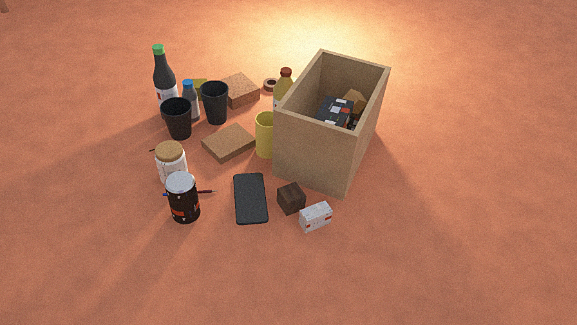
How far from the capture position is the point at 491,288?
0.890 m

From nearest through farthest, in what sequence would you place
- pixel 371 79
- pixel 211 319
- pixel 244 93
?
pixel 211 319, pixel 371 79, pixel 244 93

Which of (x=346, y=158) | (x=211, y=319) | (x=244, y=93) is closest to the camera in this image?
(x=211, y=319)

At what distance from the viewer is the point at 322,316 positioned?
0.830 metres

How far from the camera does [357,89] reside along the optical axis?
1.150 metres

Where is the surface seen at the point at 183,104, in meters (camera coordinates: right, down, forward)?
(-0.293, -0.163, 1.151)

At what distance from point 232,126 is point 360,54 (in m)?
0.624

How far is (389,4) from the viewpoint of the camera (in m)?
1.832

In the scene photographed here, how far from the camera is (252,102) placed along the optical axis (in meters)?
1.300

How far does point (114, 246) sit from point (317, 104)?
679 mm

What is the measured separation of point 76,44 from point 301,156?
1.025 meters

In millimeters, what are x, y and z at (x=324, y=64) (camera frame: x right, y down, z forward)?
(99, -272, 1138)

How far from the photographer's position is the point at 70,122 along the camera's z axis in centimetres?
119.6

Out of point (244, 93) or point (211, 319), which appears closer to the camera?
point (211, 319)

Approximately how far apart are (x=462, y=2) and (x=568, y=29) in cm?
44.7

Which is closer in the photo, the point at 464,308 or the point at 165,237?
the point at 464,308

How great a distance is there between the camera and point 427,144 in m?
1.203

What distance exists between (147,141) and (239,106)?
0.966ft

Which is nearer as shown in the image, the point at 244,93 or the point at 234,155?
the point at 234,155

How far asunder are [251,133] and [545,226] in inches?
31.60

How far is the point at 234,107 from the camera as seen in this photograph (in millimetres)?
1262

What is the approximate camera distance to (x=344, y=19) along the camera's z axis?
171.2cm

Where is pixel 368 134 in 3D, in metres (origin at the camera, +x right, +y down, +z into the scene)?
(0.208, -0.073, 1.076)
